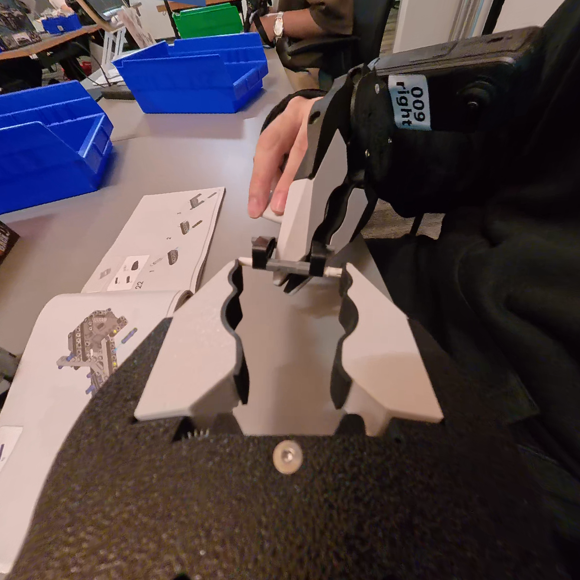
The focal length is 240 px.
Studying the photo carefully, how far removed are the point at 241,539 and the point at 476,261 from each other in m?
0.23

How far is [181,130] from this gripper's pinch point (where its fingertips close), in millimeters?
545

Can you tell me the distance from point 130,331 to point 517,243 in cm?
31.7

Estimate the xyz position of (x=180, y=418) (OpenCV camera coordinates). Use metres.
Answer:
(-0.027, 0.032, 0.061)

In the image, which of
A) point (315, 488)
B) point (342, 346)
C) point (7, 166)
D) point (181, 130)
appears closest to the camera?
point (315, 488)

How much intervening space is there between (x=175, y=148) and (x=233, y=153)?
0.13 metres

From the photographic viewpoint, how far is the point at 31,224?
357 mm

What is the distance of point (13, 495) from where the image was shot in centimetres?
16.1

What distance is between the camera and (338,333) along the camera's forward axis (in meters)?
0.21

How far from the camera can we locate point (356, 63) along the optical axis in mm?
967

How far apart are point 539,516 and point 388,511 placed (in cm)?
3.0

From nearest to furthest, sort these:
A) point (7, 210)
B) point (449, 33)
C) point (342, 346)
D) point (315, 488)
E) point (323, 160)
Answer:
point (315, 488), point (342, 346), point (323, 160), point (7, 210), point (449, 33)

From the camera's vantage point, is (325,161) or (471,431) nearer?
(471,431)

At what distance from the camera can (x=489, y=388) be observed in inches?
6.98

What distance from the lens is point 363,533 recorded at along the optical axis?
0.133ft

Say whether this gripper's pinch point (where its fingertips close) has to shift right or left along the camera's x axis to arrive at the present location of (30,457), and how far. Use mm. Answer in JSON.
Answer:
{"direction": "left", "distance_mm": 183}

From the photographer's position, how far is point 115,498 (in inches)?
1.74

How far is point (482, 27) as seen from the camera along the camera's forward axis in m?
2.42

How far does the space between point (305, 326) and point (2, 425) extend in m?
0.25

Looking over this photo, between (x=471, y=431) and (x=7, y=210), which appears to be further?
(x=7, y=210)

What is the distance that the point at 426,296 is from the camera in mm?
271

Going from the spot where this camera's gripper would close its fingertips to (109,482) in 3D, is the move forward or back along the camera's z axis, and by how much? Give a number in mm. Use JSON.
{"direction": "back", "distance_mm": 103}

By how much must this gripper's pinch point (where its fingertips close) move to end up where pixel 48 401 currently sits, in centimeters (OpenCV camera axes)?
(-18.9, 10.2, 3.8)

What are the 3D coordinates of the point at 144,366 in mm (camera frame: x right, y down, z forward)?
(-44, 23, 73)

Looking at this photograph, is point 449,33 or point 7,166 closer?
point 7,166

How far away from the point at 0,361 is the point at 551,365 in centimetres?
40.2

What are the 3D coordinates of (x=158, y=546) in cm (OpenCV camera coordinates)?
(-2.1, 4.1, 3.9)
